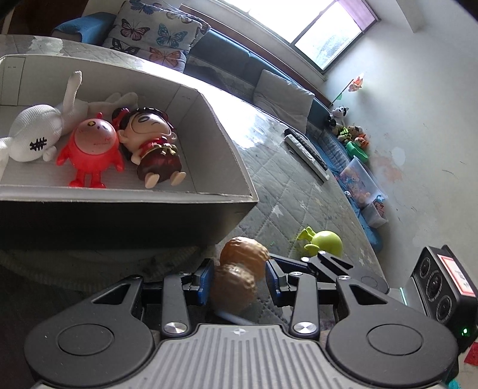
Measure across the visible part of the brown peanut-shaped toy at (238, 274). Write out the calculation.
True span: about 6.5 cm
Edge pixels: (224, 314), (251, 239)
Span in the image = sqrt((251 - 224)^2 + (314 - 239)^2) = 80 px
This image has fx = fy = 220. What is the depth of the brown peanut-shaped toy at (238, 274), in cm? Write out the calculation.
Depth = focal length * true span / span in the image = 220 * 6.5 / 80 = 17.9 cm
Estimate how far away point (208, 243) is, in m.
0.211
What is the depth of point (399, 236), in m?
1.602
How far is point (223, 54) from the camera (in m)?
1.462
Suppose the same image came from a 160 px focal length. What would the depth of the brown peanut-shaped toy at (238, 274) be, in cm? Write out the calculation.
Depth = focal length * true span / span in the image = 160 * 6.5 / 80 = 13.0 cm
